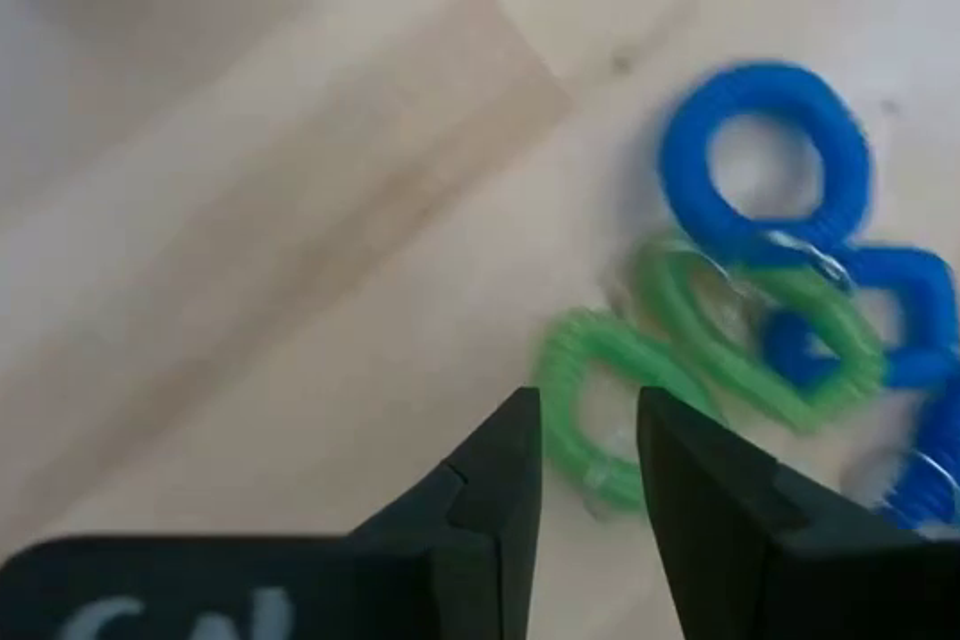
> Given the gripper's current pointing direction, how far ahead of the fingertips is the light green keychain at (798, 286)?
0.021 m
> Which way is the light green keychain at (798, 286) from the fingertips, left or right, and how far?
0.048 m to the right
